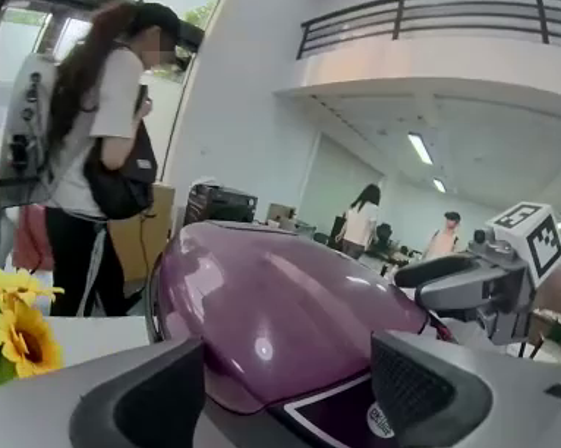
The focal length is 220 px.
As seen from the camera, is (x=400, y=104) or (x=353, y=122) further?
(x=353, y=122)

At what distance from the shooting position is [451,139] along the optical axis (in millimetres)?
2935

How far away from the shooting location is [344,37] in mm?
2481

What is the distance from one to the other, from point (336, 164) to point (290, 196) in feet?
4.722

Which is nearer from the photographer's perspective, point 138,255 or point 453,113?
point 138,255

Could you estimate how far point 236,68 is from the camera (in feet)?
8.685

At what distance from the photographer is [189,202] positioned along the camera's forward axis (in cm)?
231.4

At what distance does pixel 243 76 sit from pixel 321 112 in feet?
5.518

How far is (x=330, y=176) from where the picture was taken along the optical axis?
4.679m

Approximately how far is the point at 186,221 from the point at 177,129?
3.899ft

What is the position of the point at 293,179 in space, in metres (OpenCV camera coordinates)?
(0.238, -0.821, 3.996)

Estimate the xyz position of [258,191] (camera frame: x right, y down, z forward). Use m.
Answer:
(-0.361, -0.539, 3.581)

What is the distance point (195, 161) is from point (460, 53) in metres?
3.144

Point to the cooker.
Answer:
(267, 324)

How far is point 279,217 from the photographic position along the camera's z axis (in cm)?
397.8

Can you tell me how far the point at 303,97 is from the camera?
3.498 metres

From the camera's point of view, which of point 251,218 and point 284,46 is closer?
point 251,218

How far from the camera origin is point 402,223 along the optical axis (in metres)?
5.754
